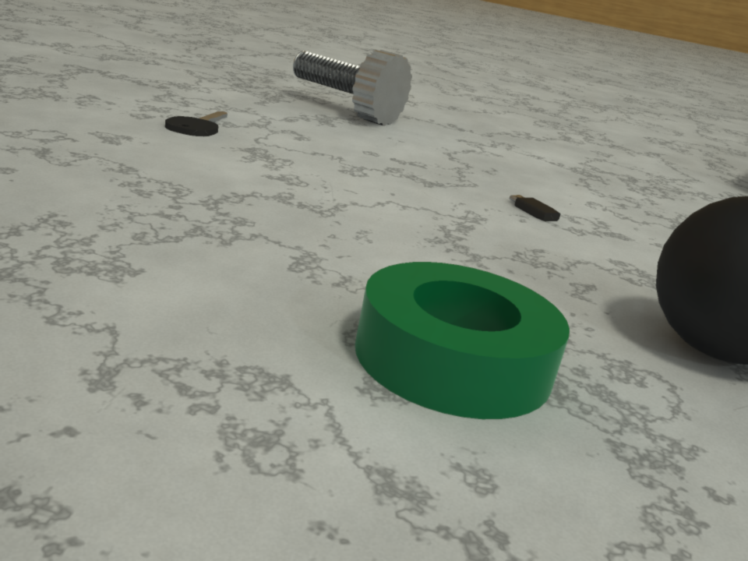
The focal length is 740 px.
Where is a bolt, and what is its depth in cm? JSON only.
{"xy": [366, 82], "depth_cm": 48.6}
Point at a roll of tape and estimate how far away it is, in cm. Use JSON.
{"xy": [456, 354], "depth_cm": 18.9}
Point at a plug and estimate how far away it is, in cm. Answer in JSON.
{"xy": [535, 208], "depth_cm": 37.3}
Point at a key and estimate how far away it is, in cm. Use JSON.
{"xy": [195, 124], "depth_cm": 41.2}
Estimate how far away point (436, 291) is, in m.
0.230
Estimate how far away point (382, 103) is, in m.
0.497
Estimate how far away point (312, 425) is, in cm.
18.2
